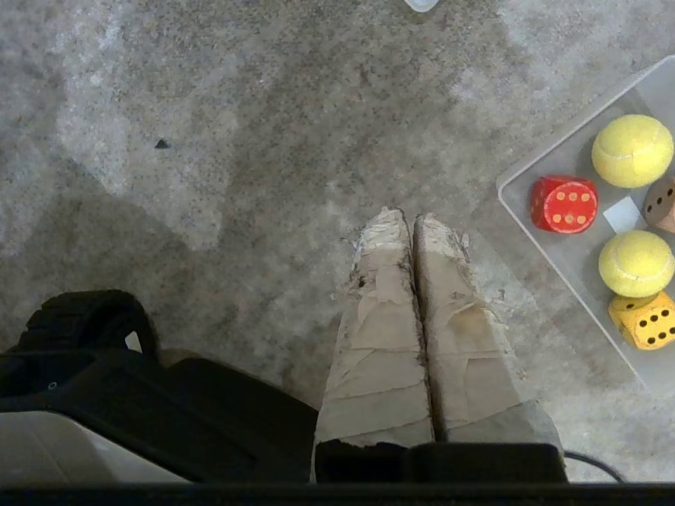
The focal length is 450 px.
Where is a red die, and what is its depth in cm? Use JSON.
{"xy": [563, 205], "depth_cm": 40.1}
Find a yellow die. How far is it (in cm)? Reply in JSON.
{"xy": [648, 322], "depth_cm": 42.4}
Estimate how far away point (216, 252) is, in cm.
48.8
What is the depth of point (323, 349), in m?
0.513
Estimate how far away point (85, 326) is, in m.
0.414
